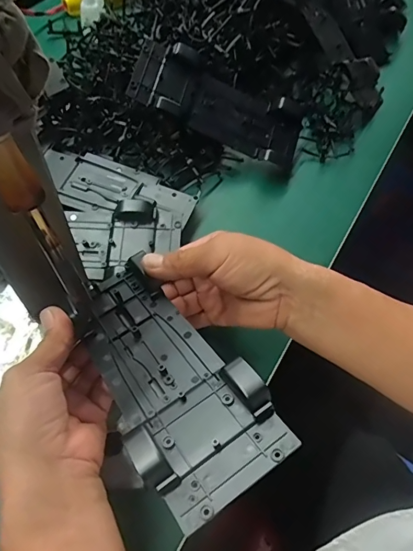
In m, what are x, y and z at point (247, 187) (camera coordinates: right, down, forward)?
(0.047, -0.100, 0.472)

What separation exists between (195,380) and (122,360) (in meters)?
0.06

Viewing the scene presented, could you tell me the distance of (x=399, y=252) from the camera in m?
1.14

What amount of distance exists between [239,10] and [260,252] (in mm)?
368

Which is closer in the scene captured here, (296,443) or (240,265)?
(296,443)

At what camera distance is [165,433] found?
0.23 metres

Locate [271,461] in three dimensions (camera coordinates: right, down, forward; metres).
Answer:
(0.033, 0.094, 0.209)

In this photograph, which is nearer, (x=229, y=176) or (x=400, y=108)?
(x=229, y=176)

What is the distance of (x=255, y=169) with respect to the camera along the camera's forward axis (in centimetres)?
47.5

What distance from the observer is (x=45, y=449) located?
22.9 cm

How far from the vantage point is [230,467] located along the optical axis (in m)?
0.21

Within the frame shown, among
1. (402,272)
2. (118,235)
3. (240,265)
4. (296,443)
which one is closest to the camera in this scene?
(296,443)

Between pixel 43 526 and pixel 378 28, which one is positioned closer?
pixel 43 526

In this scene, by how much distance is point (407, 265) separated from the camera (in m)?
1.15

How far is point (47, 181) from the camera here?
0.27 m

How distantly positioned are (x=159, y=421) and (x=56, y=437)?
0.06 m

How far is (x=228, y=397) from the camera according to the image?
0.24 meters

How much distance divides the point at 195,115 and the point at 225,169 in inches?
2.65

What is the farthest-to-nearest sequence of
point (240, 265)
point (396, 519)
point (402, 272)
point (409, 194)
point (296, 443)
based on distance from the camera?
point (402, 272)
point (409, 194)
point (396, 519)
point (240, 265)
point (296, 443)

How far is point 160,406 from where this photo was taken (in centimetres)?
24.6

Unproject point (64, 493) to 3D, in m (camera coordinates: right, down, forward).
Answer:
(-0.077, 0.118, 0.225)

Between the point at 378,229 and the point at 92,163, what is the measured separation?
0.91m
